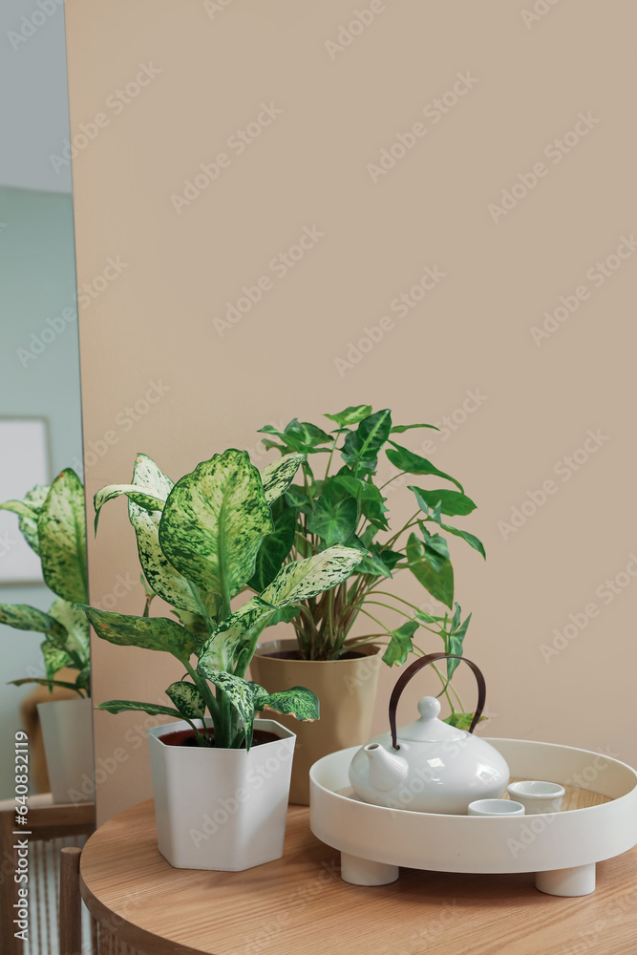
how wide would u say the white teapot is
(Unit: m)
0.14 meters
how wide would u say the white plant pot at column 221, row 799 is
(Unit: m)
0.13 meters
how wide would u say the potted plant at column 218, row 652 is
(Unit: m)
0.24 meters
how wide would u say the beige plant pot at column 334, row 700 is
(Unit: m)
0.13 meters
